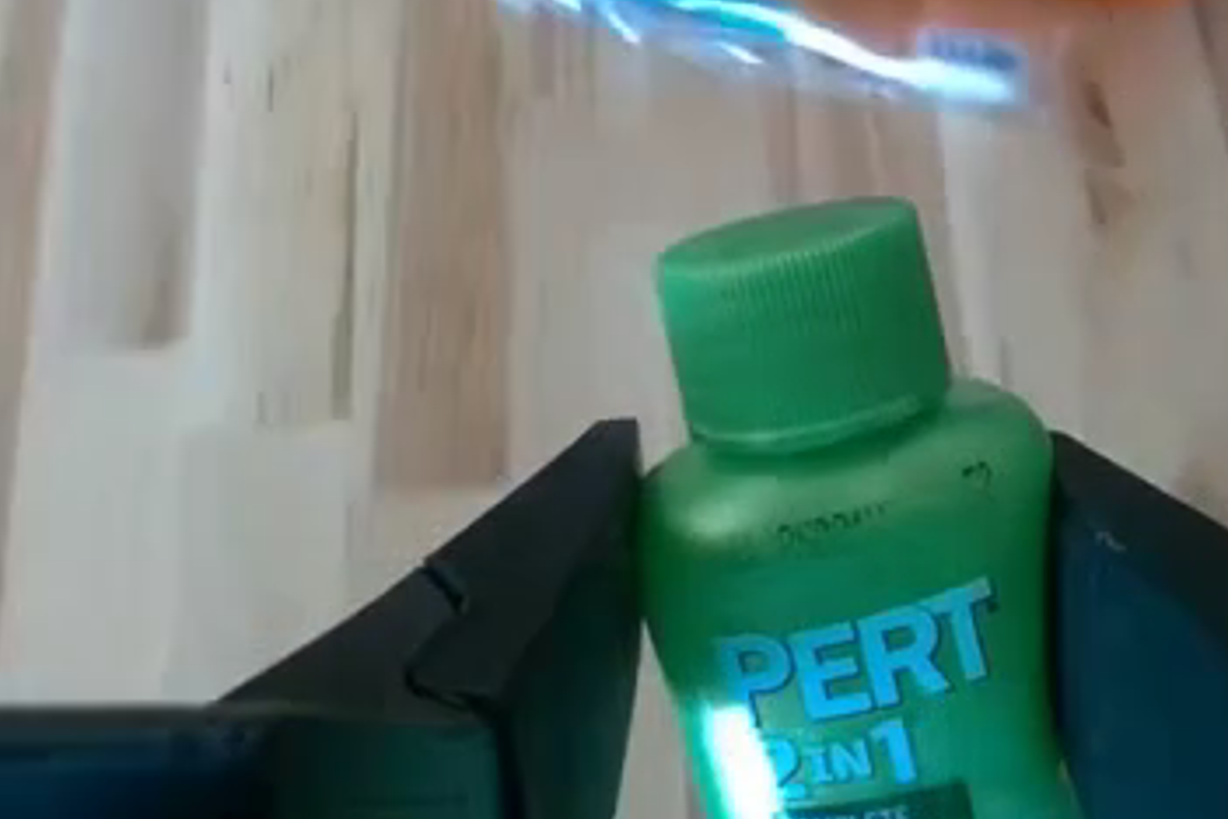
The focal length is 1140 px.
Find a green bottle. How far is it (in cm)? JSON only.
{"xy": [834, 582], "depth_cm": 8.8}
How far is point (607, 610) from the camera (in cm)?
8.5
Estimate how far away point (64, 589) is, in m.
0.298
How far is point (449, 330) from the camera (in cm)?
32.3
